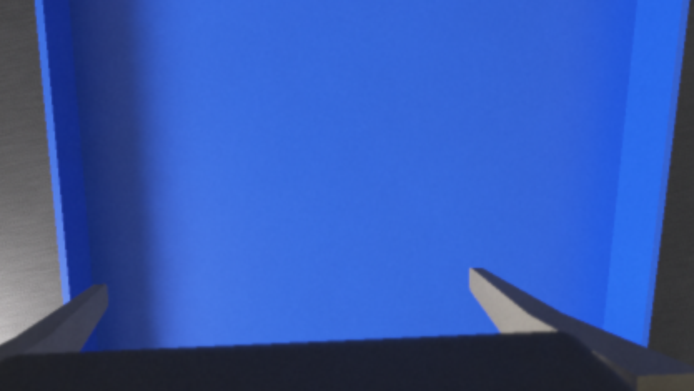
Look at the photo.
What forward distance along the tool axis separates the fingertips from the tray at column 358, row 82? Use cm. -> The tray at column 358, row 82: 13.0 cm.
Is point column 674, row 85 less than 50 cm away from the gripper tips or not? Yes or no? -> Yes
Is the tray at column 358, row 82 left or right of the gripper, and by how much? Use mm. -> 39 mm to the right to line up with the tray at column 358, row 82.
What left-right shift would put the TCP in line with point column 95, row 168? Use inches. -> About 4.1 in to the left, I think.
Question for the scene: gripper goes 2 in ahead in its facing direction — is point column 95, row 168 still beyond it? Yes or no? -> Yes
